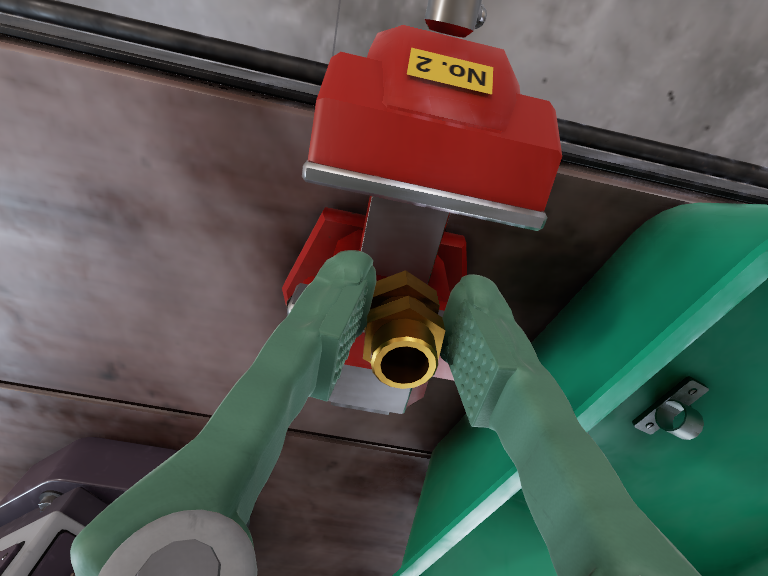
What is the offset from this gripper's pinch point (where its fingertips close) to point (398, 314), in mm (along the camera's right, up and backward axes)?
(-3, -3, 11)

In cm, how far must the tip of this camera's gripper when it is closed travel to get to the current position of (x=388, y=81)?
7.5

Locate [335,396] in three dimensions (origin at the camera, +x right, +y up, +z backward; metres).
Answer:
(-0.027, -0.061, -0.232)

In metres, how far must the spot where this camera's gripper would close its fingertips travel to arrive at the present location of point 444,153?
0.05

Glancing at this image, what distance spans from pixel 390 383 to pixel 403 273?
0.04 metres

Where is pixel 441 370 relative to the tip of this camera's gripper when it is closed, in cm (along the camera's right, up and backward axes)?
(1.8, -3.2, -5.0)

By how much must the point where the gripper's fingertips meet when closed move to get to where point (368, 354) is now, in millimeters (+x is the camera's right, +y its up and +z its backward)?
(-13, -16, 3)

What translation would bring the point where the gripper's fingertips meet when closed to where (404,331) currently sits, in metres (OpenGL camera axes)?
(-0.002, -0.008, 0.015)

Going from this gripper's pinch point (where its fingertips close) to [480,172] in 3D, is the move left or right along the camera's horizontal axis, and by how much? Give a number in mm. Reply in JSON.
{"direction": "right", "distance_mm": 25}

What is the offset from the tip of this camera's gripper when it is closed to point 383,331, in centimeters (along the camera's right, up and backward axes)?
(-0.8, -0.8, 1.2)

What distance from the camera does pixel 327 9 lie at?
884mm

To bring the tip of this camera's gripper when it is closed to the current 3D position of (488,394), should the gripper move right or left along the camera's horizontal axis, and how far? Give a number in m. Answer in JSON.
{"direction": "right", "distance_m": 0.018}

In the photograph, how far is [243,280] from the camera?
0.30 meters

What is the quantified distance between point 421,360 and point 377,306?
0.02 m

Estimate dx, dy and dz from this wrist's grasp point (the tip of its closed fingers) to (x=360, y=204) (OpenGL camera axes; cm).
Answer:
(-2.3, 5.9, -13.2)

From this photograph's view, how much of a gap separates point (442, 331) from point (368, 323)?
0.02 m

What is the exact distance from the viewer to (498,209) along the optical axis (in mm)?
143

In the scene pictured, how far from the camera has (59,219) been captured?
27.9cm

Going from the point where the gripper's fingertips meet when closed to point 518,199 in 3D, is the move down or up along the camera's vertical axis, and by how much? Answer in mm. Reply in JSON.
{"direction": "up", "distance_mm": 36}

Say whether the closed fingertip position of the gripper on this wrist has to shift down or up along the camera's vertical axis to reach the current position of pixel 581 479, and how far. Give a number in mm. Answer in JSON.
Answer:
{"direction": "down", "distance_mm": 31}
